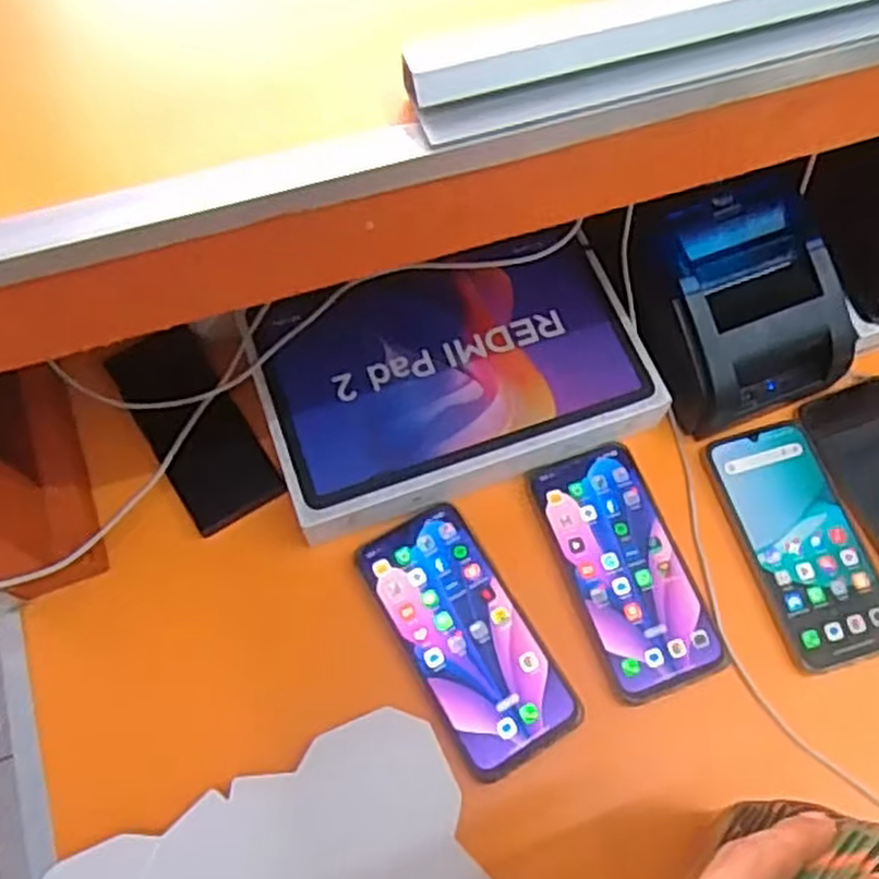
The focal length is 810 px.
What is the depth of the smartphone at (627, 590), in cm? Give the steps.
Edges: (576, 457), (678, 687)
Actual span across the view ≈ 16.9 cm
Span in the image = sqrt((678 - 576)^2 + (687 - 457)^2) = 252 px
Distance = focal length * actual span / span in the image = 810 * 16.9 / 252 = 54.3 cm
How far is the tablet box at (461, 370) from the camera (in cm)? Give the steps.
Edges: (271, 437), (627, 314)
Actual span across the view ≈ 26.8 cm
Span in the image = sqrt((627 - 271)^2 + (437 - 314)^2) = 377 px
Distance = focal length * actual span / span in the image = 810 * 26.8 / 377 = 57.6 cm
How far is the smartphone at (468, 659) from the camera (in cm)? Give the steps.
Edges: (403, 523), (534, 754)
Actual span across the view ≈ 17.1 cm
Span in the image = sqrt((534 - 403)^2 + (754 - 523)^2) = 266 px
Distance = focal length * actual span / span in the image = 810 * 17.1 / 266 = 52.1 cm
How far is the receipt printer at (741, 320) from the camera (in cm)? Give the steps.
Edges: (692, 190), (780, 406)
Actual span across the view ≈ 16.6 cm
Span in the image = sqrt((780 - 692)^2 + (406 - 190)^2) = 233 px
Distance = focal length * actual span / span in the image = 810 * 16.6 / 233 = 57.7 cm
